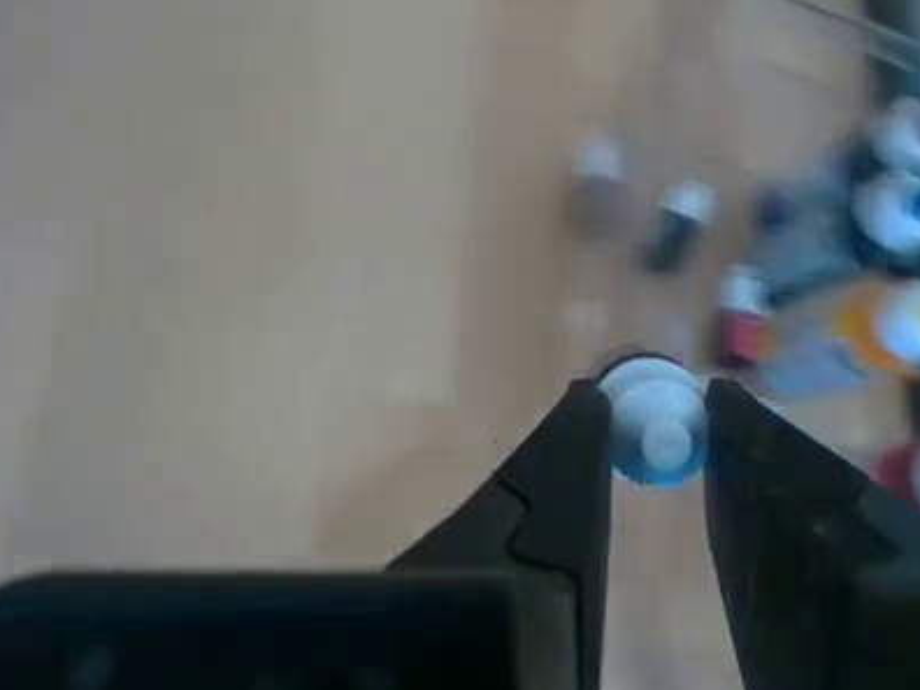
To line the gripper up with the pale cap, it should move 0 mm right and 4 mm up.
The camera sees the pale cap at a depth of 102 mm.
